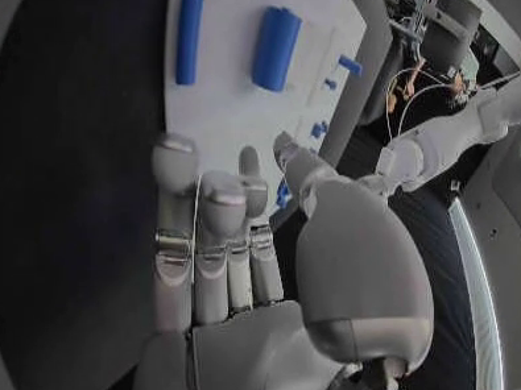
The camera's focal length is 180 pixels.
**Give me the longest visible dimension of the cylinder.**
0.060 m

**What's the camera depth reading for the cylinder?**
0.128 m

